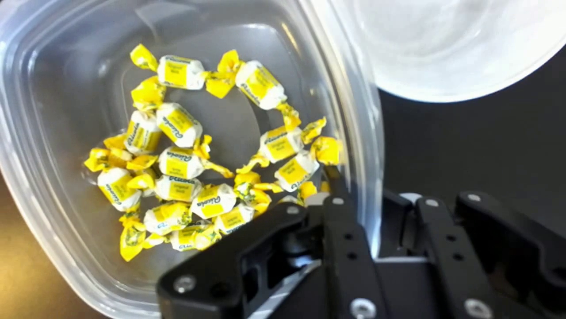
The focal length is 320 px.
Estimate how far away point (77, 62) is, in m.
0.191
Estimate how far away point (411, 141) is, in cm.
27.5
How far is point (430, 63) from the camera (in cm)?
24.8
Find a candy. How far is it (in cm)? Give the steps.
Location: (215, 200)
Edge pixels: (190, 209), (234, 192)
Size in the image = sqrt((234 - 190)^2 + (209 - 192)^2) = 47 px
Physical size: about 2.9 cm
Distance = focal length * physical size / size in the image = 320 * 2.9 / 47 = 19.7 cm
